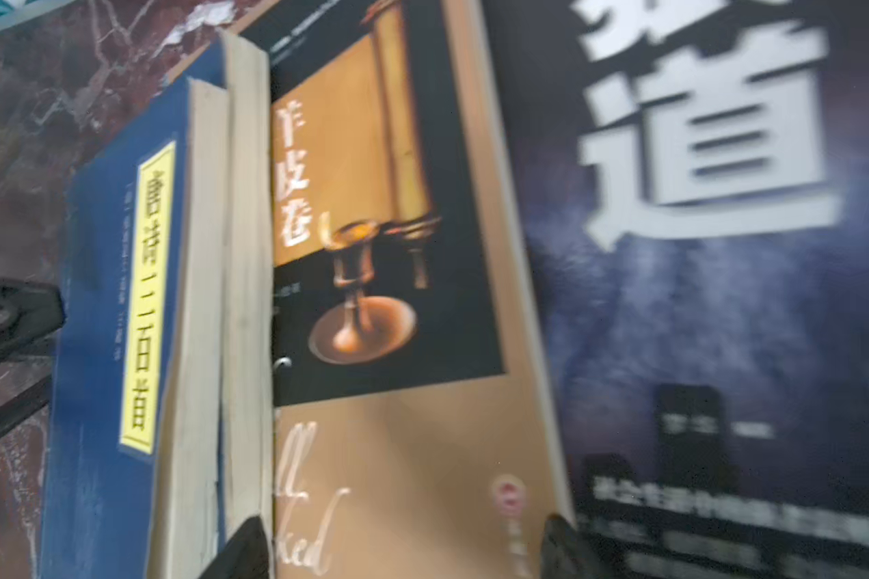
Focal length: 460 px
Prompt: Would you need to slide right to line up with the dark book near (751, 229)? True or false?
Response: True

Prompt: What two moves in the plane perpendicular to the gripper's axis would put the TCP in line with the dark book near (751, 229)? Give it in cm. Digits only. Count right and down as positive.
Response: [7.5, -5.2]

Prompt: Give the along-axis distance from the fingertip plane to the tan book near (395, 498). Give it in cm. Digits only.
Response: 1.9

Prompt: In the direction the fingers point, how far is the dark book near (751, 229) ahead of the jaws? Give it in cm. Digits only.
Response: 3.1

